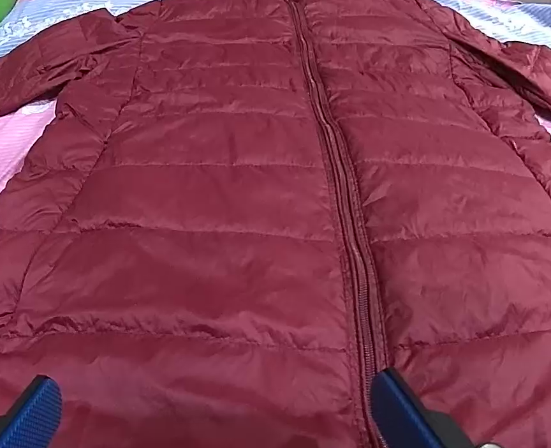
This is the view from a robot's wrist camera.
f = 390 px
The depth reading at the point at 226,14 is 0.450 metres.
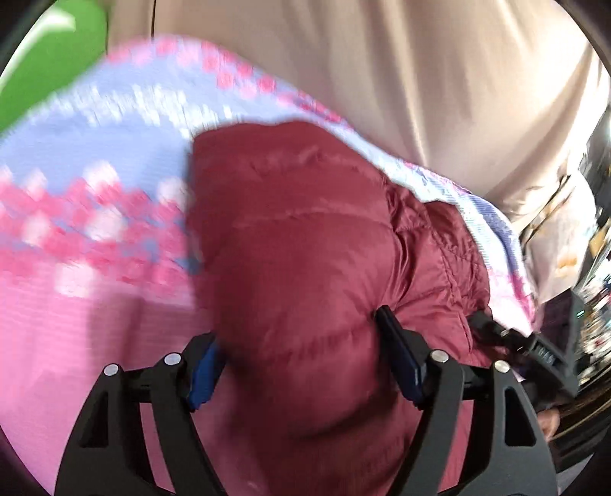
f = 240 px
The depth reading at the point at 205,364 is 0.076 metres.
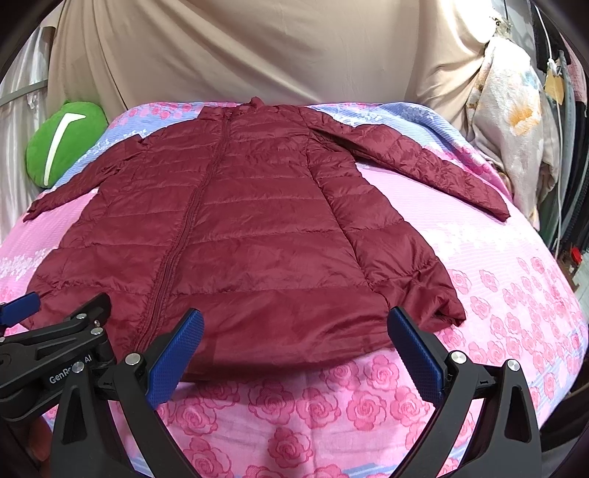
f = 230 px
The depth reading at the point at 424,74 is 0.463 metres.
